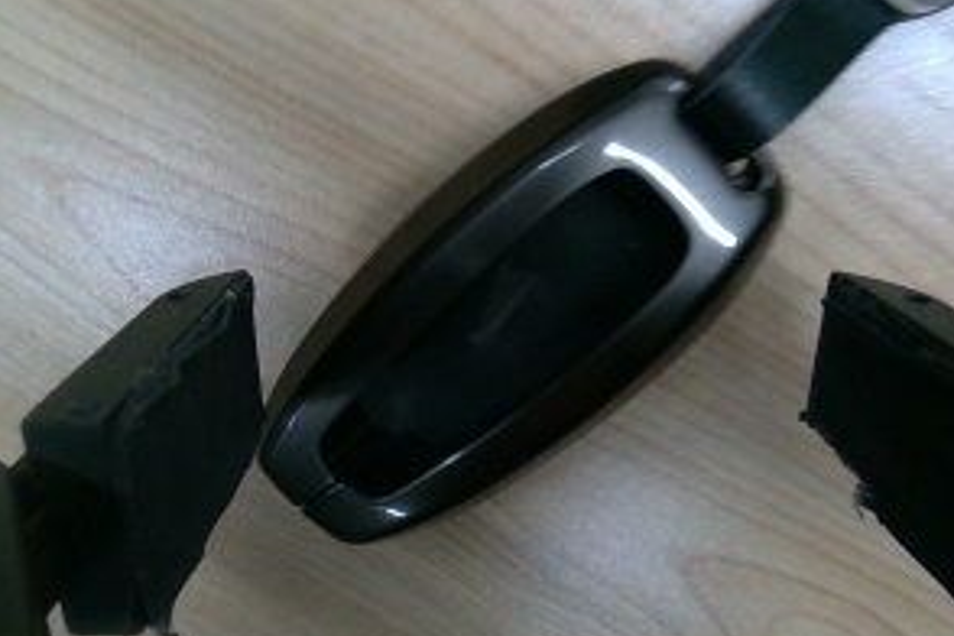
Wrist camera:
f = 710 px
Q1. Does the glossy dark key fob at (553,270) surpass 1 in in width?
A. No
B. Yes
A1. B

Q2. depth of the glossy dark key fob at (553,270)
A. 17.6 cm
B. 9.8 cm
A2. B

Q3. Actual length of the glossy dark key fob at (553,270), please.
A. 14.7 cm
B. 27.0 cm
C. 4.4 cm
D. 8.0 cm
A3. D

